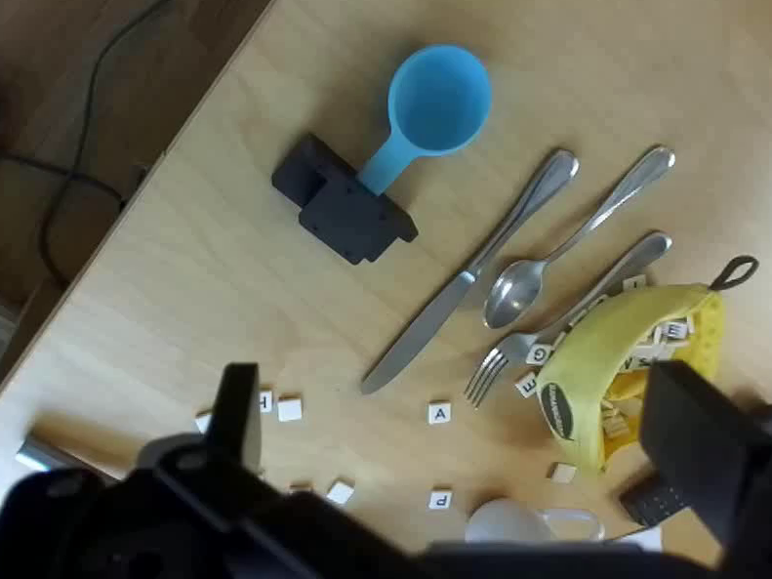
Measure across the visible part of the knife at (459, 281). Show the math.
True size ~ 25.2 cm
Edge pixels: (362, 392), (572, 154)
Apparent size = sqrt((572 - 362)**2 + (392 - 154)**2) = 317 px
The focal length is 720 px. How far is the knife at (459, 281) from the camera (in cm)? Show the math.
Depth = focal length * true size / apparent size = 720 * 25.2 / 317 = 57.2 cm
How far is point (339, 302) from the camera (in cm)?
57.2
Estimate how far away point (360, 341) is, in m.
0.588
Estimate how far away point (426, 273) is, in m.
0.574
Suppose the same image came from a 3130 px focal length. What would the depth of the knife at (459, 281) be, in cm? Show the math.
Depth = focal length * true size / apparent size = 3130 * 25.2 / 317 = 248.8 cm
